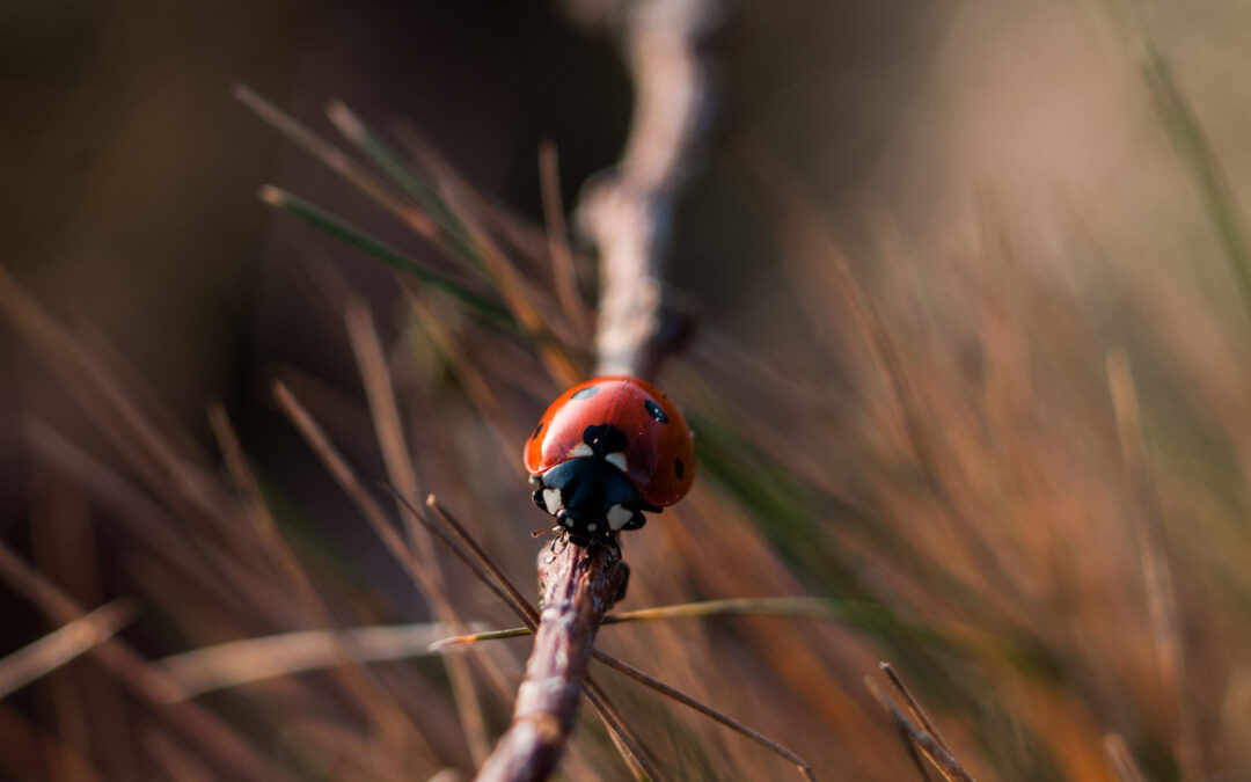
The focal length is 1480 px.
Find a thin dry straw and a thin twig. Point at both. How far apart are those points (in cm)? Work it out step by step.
Thin dry straw: at (409, 482), depth: about 5.7 cm
Thin twig: at (531, 625), depth: about 4.2 cm
Difference in the image plane: about 0.6 cm
Depth difference = 5.7 - 4.2 = 1.5 cm
Straight-line distance = sqrt(difference in the image plane^2 + depth difference^2) = sqrt(0.6^2 + 1.5^2) = 1.6 cm
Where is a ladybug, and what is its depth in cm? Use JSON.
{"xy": [608, 457], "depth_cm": 4.9}
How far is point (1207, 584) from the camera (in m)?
0.07
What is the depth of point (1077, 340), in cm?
7.6
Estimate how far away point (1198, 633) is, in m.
0.07
